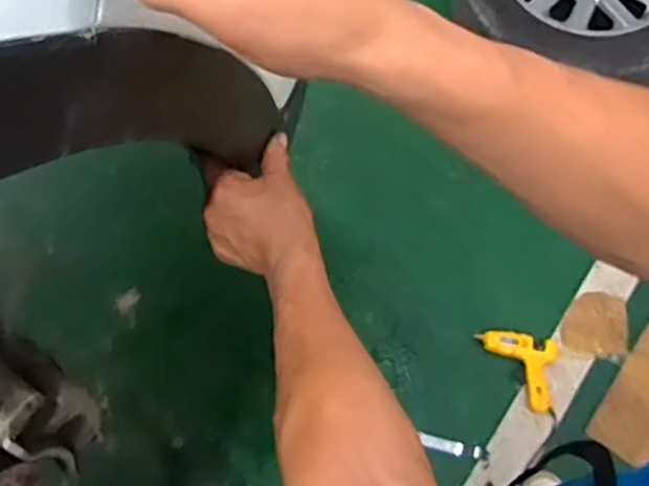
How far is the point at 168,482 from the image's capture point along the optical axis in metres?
1.534

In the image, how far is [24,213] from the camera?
1.834m

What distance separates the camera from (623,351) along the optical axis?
61.26 inches

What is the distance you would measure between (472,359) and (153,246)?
0.806 metres

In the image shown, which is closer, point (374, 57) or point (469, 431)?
point (374, 57)

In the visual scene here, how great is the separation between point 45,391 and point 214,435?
96.4 cm

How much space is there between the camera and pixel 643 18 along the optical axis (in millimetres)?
1756

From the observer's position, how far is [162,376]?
1.604 meters

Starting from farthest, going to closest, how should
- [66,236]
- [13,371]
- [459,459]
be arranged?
[66,236]
[459,459]
[13,371]

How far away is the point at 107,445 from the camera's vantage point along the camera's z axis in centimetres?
155.0

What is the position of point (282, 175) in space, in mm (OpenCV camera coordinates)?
(-36, -58, 591)

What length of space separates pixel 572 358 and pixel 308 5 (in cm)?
147.5

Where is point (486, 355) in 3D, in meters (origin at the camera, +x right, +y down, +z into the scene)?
(0.369, 0.257, 1.579)

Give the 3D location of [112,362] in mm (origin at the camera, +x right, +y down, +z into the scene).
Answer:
(-491, 278, 1605)

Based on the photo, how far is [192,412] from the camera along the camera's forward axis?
5.215ft

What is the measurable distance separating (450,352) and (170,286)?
0.681 metres

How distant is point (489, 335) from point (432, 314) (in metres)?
0.136

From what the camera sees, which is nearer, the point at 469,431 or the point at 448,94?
the point at 448,94

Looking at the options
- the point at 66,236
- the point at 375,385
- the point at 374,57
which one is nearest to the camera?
the point at 374,57

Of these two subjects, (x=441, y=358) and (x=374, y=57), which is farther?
(x=441, y=358)

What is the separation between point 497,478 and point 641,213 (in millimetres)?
1261

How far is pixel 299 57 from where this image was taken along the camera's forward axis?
0.915ft

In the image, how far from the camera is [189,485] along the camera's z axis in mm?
1536
